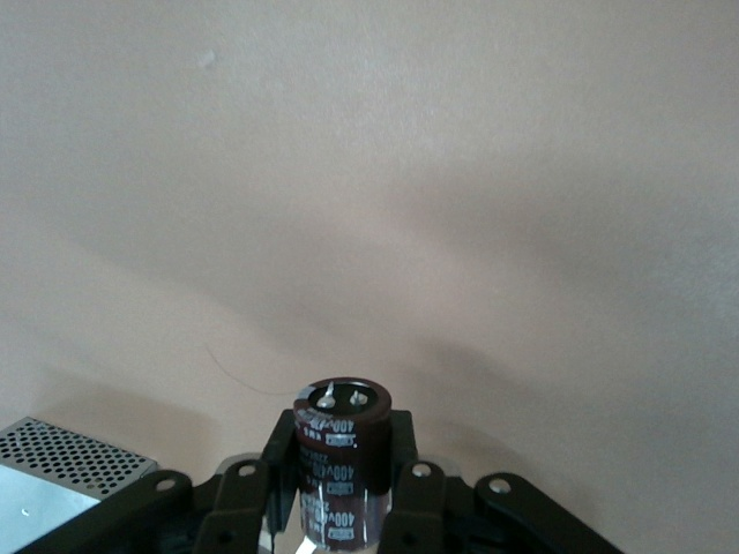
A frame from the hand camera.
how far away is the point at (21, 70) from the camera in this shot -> 24 centimeters
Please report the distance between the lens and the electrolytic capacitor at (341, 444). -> 12 centimeters
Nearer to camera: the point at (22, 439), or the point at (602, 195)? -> The point at (602, 195)
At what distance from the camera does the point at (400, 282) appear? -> 22 centimeters
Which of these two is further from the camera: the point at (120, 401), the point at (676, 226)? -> The point at (120, 401)
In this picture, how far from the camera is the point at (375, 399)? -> 14 centimeters
